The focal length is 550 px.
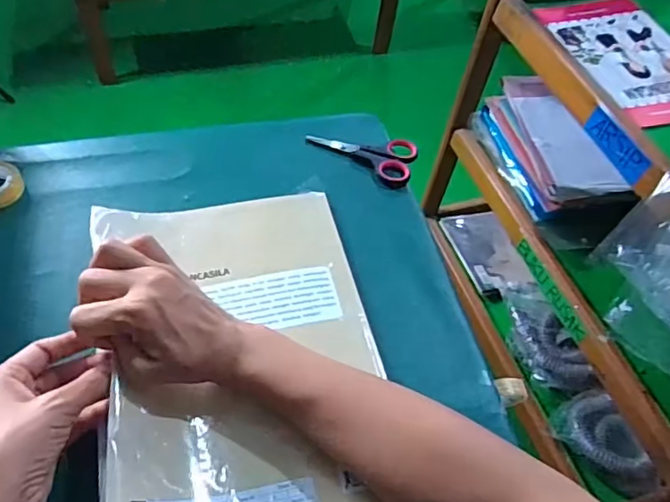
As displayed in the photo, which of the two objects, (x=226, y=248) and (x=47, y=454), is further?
(x=226, y=248)

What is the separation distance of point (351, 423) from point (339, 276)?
14.6cm

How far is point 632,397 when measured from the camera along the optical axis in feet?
2.62

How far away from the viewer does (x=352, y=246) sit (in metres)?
0.51

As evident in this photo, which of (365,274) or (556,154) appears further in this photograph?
(556,154)

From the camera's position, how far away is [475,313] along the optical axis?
3.802ft

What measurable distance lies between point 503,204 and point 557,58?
292 millimetres

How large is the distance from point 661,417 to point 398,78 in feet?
3.98

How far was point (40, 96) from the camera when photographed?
1618 millimetres

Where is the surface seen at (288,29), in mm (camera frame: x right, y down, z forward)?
(-160, -736, 1858)

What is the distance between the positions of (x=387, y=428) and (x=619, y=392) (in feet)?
1.97

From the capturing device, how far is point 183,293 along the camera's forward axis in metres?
0.37

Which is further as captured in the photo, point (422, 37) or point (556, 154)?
point (422, 37)

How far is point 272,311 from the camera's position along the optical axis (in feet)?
1.45

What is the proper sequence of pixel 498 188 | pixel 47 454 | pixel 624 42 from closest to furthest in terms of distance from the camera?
pixel 47 454, pixel 624 42, pixel 498 188

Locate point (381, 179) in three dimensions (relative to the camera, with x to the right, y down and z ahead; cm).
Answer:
(4.5, -7.1, 55.1)

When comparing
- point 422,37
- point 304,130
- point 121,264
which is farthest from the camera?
point 422,37

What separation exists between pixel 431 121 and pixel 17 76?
4.000 ft

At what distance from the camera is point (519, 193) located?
97.3cm

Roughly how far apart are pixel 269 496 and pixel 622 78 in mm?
738

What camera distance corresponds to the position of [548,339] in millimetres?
1091

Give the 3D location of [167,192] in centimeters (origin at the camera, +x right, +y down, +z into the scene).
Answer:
(-15.9, -5.5, 51.7)

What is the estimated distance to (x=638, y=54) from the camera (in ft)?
2.72
